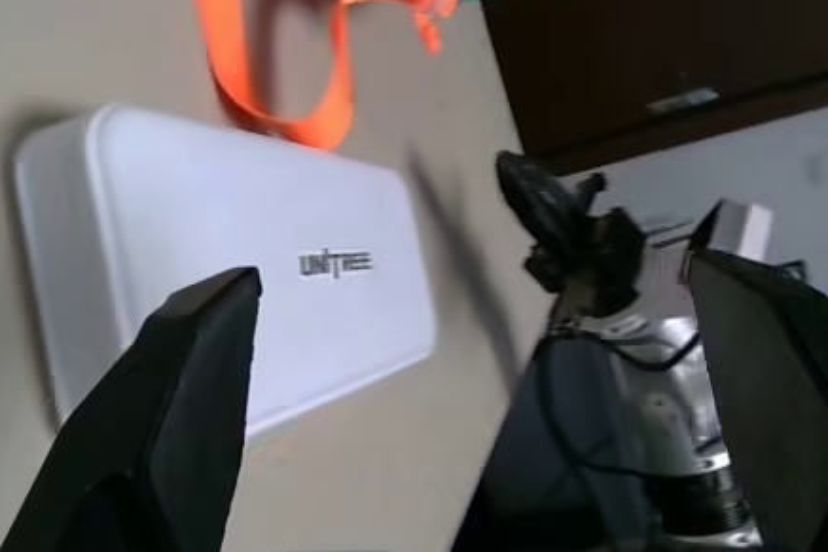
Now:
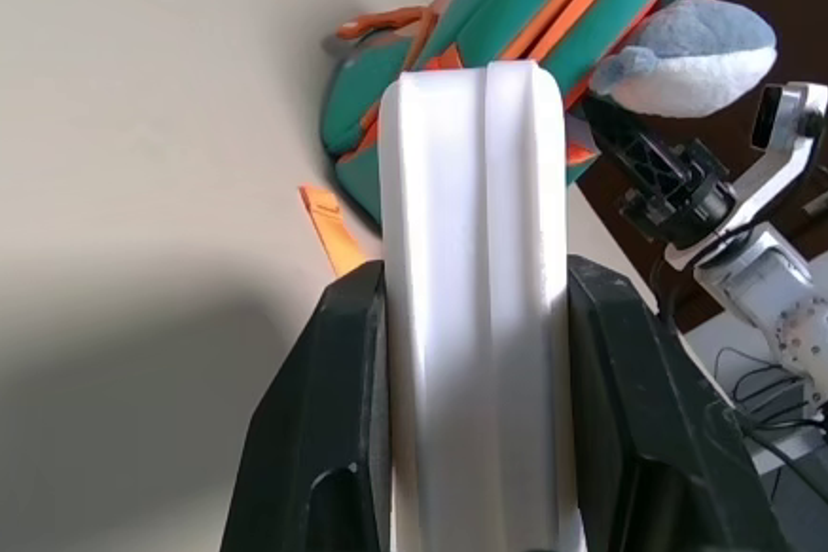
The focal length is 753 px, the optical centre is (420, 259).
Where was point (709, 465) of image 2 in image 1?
on the gripper
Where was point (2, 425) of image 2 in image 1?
out of view
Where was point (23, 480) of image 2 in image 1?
out of view
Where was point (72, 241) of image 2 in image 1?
out of view
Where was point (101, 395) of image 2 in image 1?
out of view
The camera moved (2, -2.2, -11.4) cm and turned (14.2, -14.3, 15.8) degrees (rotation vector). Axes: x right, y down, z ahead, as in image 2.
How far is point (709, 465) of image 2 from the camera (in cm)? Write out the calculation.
Same point in image 1: it moves with the camera, so can't triangulate
Depth by eye: about 7.7 cm
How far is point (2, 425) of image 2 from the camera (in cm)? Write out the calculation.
Same point in image 1: out of view, so can't triangulate
Depth by eye: about 22.4 cm
